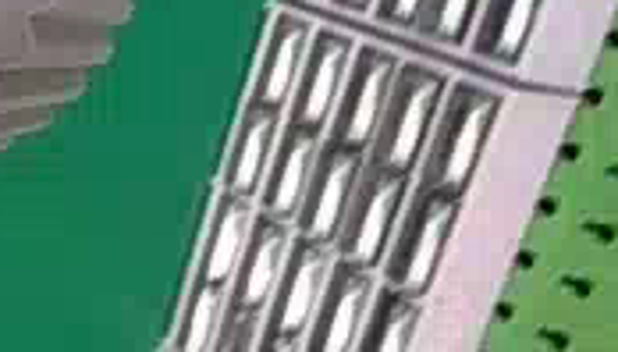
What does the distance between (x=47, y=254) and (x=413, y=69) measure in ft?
0.995

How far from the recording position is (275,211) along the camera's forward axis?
0.632 metres

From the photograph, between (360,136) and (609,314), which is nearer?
(360,136)

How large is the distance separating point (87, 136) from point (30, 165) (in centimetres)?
4.6

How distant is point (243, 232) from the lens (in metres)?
0.652

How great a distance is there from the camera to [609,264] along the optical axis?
648 millimetres

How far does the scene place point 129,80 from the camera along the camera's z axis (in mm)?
554

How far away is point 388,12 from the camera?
1.882ft

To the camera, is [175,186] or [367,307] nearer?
[367,307]

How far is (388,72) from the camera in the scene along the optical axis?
0.570 metres

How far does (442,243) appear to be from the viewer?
554mm

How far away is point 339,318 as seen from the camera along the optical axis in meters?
0.604

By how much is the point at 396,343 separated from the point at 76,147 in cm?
27.2

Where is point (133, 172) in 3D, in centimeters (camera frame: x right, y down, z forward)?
(-13.9, -0.3, 59.8)

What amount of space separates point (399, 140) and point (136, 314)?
28.3 cm

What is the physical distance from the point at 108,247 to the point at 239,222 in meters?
0.111

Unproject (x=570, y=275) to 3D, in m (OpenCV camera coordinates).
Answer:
(0.215, 0.081, 0.666)

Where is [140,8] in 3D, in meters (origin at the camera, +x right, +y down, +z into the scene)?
(-0.121, -0.119, 0.532)

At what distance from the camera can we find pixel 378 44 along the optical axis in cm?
57.6

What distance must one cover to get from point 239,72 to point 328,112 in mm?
92
